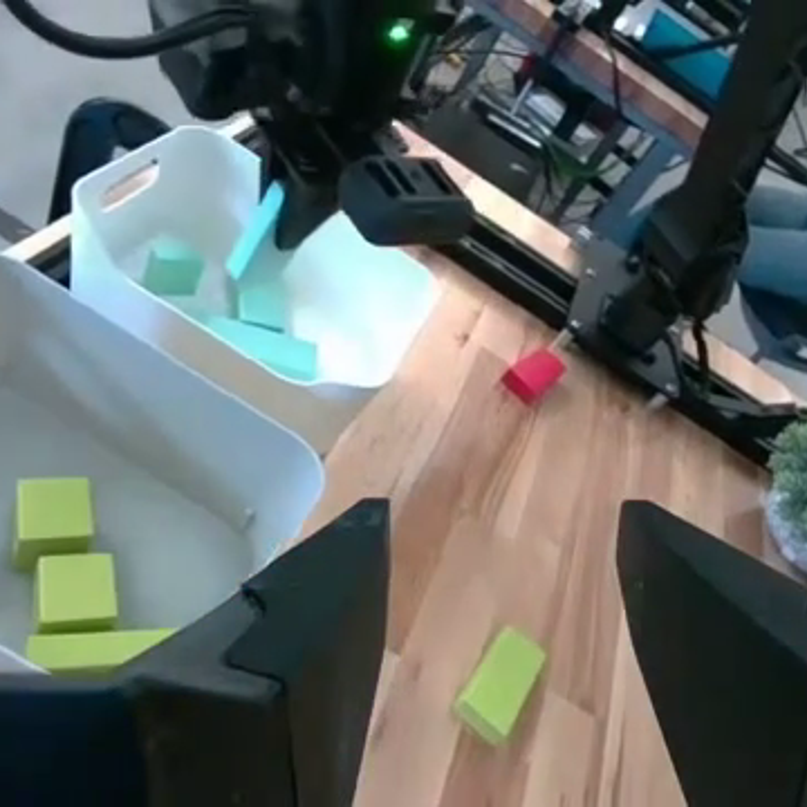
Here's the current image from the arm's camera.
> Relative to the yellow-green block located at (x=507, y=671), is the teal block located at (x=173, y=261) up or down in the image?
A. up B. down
A
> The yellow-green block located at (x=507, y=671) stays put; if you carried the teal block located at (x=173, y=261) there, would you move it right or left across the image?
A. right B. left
A
